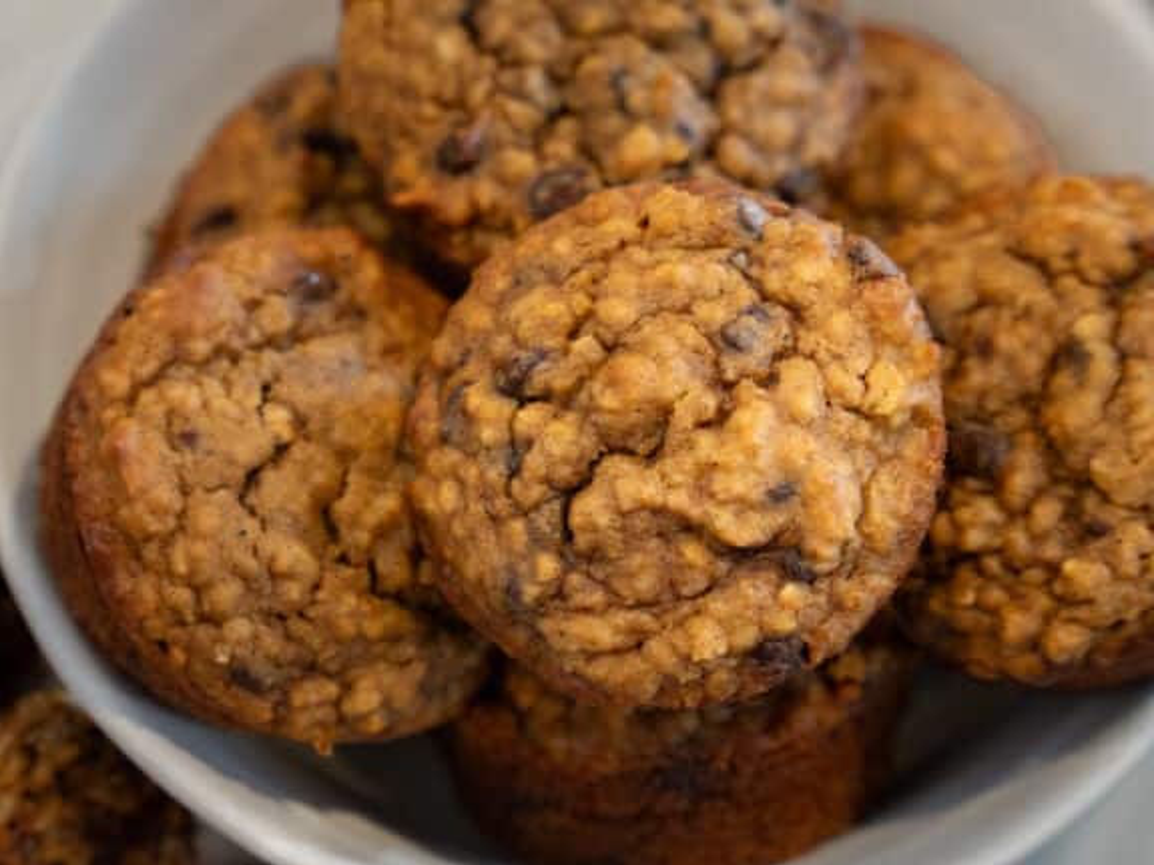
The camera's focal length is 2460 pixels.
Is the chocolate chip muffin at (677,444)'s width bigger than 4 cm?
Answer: Yes.
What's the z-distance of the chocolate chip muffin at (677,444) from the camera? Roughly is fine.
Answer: The camera is 31 cm from the chocolate chip muffin at (677,444).
